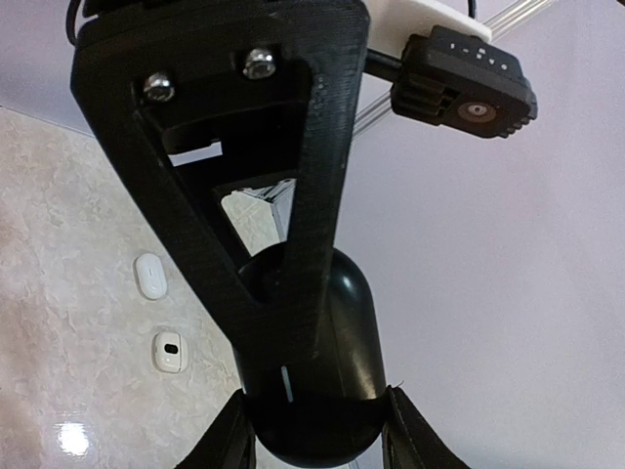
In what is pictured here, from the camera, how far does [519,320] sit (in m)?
0.444

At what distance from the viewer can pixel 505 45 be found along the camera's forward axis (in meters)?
0.530

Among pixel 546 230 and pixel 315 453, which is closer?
pixel 315 453

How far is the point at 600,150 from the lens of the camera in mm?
398

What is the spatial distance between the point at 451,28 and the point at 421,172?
53.4cm

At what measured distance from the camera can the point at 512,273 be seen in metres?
0.468

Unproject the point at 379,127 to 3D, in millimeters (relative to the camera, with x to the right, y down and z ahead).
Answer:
(140, -227, 683)

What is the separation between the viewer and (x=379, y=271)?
2.027 feet

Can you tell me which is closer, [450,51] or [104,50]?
[104,50]

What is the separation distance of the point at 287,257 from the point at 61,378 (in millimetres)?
370

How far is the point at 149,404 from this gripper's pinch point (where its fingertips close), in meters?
0.349

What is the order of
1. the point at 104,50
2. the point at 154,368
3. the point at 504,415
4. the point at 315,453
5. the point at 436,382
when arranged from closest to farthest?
the point at 104,50, the point at 315,453, the point at 154,368, the point at 504,415, the point at 436,382

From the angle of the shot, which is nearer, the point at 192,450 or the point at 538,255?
the point at 192,450

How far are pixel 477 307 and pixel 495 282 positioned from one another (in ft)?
0.165

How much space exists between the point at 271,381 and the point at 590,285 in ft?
1.738

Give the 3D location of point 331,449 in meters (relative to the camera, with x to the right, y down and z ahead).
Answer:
(0.005, 0.057, 0.075)

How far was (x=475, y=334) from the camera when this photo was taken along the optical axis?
0.483 meters

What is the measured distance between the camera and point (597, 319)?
36.4cm

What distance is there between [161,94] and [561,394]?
583 millimetres

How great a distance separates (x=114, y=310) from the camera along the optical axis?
0.365 m

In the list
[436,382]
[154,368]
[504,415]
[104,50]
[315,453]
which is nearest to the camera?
[104,50]

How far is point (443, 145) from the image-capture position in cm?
58.6

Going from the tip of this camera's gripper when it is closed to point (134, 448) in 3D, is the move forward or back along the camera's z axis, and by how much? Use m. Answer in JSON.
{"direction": "forward", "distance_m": 0.192}

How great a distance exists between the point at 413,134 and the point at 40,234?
0.658 meters

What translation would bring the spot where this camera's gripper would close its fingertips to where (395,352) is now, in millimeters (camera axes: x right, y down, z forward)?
(146, 161, 467)

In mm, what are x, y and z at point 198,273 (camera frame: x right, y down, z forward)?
(-23, 8, 63)

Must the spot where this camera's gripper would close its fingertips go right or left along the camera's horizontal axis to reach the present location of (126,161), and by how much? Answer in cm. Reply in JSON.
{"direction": "left", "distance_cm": 3.8}
